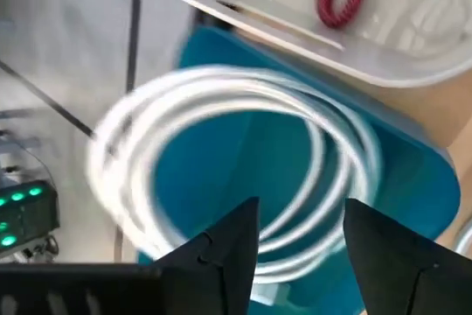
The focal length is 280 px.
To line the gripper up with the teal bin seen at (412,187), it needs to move 6.3 centimeters right.
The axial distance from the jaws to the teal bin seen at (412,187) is 4.0 centimeters.
